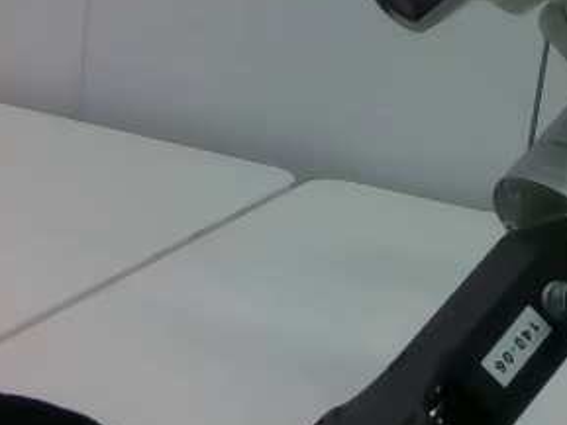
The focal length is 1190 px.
the table seen at [120, 271] observed depth:
69.2 centimetres
point [246, 40] vs point [240, 394] depth delta:
38.5 centimetres
greater camera distance (point [136, 283], point [456, 18]):
point [456, 18]
